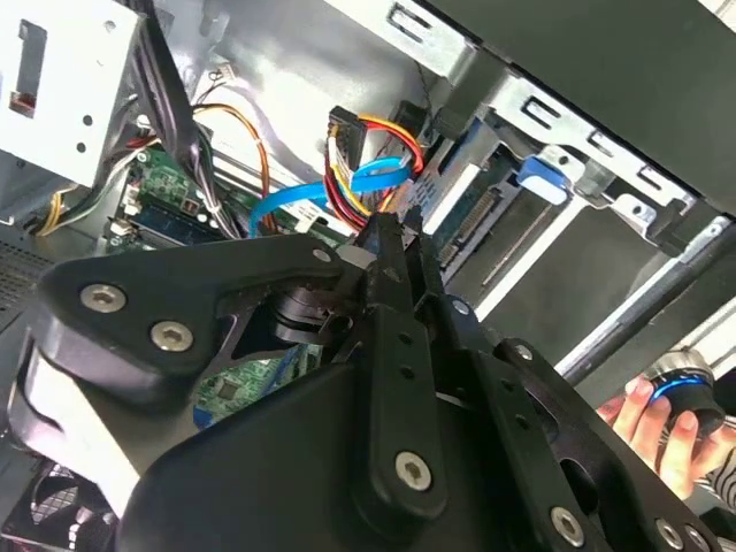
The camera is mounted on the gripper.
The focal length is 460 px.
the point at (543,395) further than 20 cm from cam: No.
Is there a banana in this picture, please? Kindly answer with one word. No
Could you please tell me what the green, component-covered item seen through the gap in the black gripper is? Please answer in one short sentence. It is a circuit board.
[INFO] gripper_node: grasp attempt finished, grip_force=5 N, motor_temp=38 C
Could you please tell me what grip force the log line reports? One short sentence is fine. The log line reports a grip force of 5 N.
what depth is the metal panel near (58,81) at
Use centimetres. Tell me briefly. 13.7 cm.
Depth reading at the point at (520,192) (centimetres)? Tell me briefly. About 16.6 cm from the camera.
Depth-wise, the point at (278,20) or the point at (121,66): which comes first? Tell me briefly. The point at (121,66).
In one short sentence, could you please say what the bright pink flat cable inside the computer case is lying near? The flat cable is actually blue, not pink, and it lies near a bundle of red, yellow and black wires.
